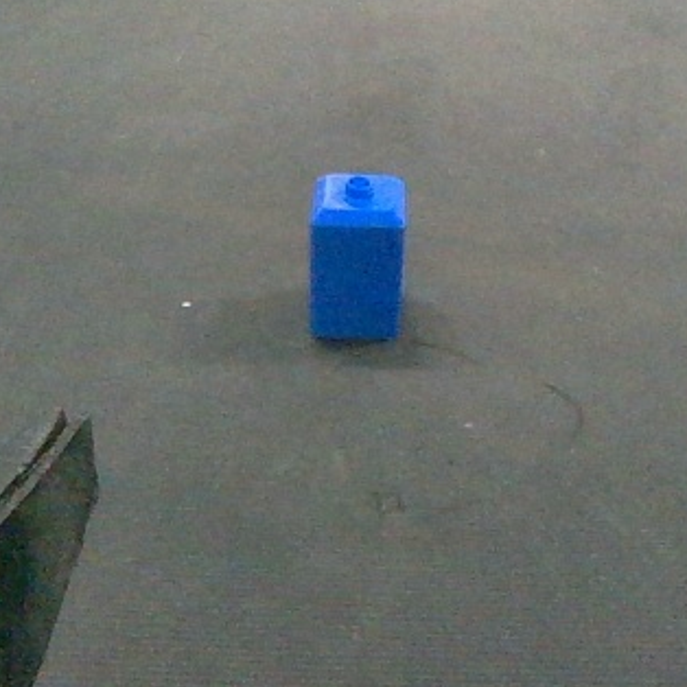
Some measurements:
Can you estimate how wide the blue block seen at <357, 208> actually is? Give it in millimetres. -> Roughly 44 millimetres.
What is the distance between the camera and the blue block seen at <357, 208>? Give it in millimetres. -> Depth: 422 millimetres.
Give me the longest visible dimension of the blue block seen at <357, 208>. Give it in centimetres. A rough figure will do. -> My estimate is 8 centimetres.
